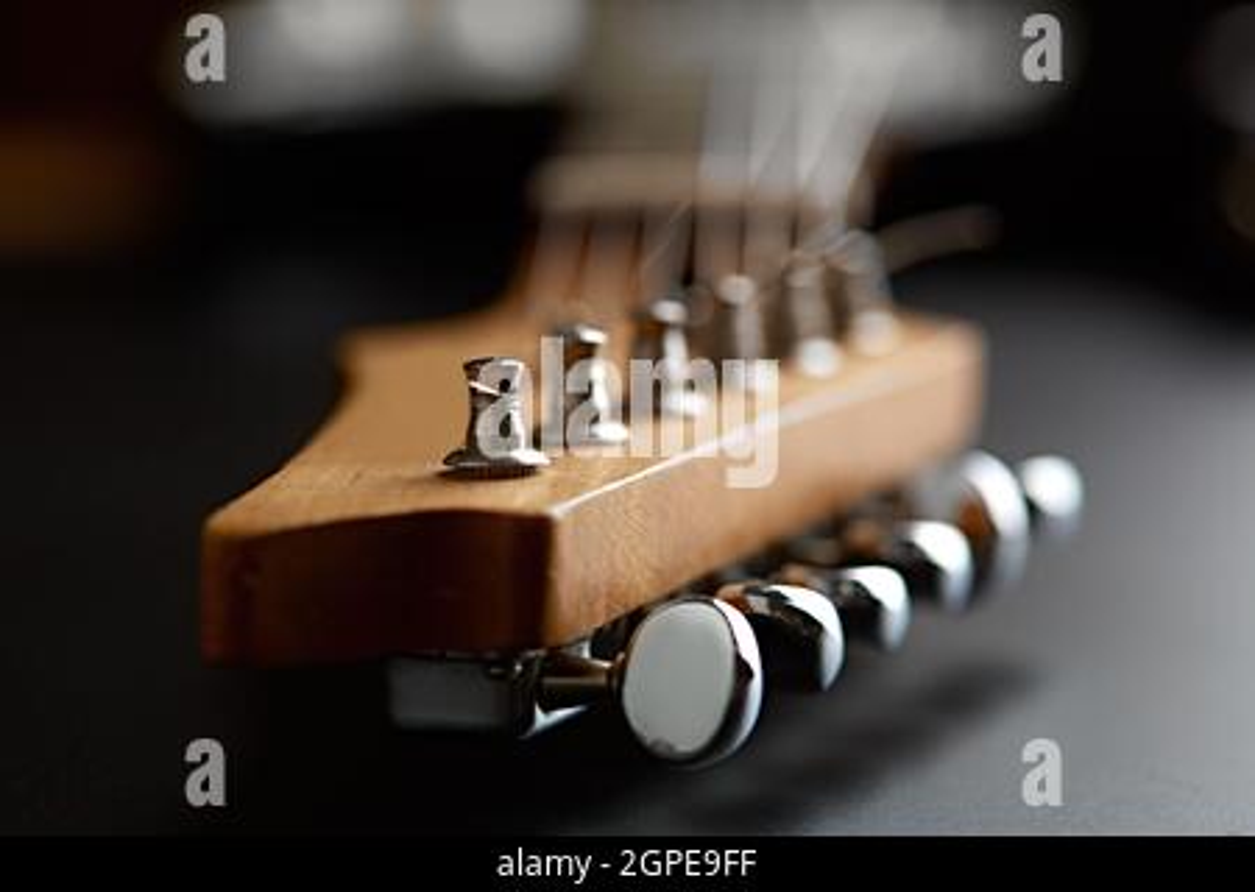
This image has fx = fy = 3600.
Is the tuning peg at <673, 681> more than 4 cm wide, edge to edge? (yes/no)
No
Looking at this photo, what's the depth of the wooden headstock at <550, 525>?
Roughly 40.6 cm.
